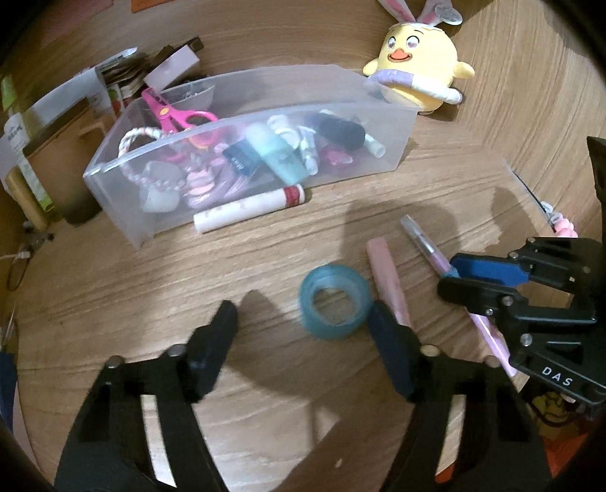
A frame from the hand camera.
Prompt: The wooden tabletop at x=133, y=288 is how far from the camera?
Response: It's roughly 5.1 inches from the lens.

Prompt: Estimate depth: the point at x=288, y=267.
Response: 5.8 inches, roughly.

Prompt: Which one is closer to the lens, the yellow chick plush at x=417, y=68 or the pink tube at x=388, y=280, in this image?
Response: It's the pink tube.

